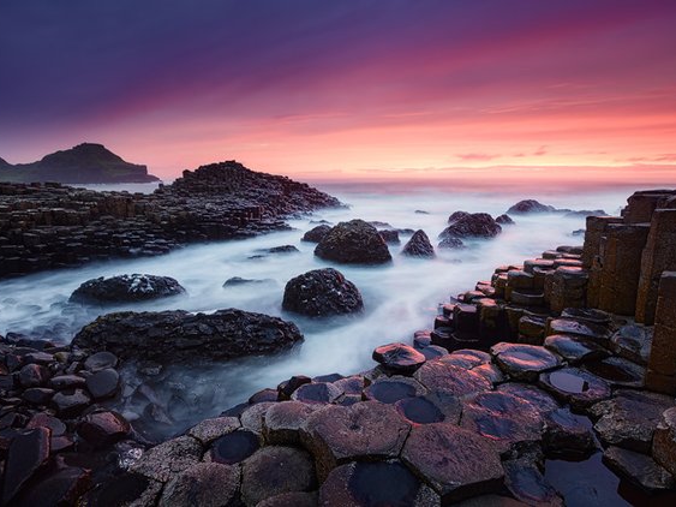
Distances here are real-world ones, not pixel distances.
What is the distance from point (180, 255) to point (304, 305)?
9.78 meters

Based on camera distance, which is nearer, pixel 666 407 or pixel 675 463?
pixel 675 463

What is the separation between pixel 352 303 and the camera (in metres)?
9.21

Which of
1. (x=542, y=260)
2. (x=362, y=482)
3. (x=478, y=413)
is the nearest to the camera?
(x=362, y=482)

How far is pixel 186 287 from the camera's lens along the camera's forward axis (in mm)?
11835

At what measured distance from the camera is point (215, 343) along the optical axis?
22.2 feet

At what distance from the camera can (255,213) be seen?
2368 cm

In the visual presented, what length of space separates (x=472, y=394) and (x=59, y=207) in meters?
19.9

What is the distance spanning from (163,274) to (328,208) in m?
25.0

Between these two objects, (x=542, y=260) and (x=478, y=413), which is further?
(x=542, y=260)

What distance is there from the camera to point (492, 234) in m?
19.2

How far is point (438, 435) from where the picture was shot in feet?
9.01

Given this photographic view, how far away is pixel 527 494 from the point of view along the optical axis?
2.45m

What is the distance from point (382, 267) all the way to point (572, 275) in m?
8.02

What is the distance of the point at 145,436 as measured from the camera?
189 inches

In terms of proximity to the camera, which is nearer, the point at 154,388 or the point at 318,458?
the point at 318,458

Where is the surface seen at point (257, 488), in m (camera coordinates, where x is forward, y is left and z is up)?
(2.59, 0.55, -1.60)

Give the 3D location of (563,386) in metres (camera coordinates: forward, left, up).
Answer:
(3.65, -2.21, -1.30)

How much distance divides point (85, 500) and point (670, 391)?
4.92 m

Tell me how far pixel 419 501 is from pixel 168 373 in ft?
16.9

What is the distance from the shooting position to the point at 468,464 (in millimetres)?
2480

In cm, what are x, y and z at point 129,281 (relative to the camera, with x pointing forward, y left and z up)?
(960, 522, -70)

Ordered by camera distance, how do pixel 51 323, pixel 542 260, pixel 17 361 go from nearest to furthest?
1. pixel 17 361
2. pixel 542 260
3. pixel 51 323
